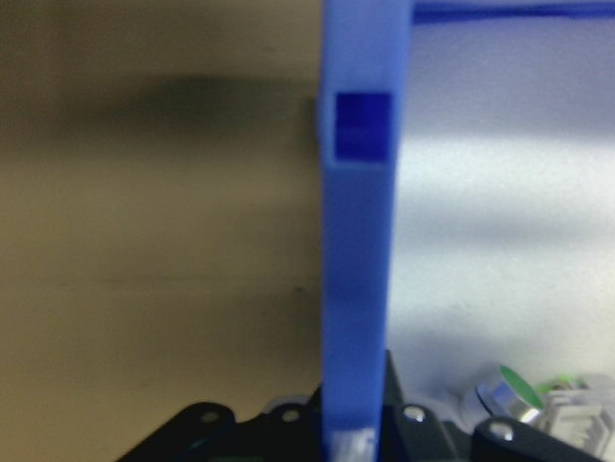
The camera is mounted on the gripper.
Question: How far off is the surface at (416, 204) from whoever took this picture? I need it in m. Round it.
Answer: 0.20 metres

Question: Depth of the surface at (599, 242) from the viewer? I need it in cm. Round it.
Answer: 20 centimetres

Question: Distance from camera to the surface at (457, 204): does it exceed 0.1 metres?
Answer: Yes

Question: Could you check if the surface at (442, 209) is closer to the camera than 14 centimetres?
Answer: No

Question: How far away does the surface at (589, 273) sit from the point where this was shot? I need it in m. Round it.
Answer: 0.21 metres

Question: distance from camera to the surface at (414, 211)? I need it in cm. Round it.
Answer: 20 centimetres

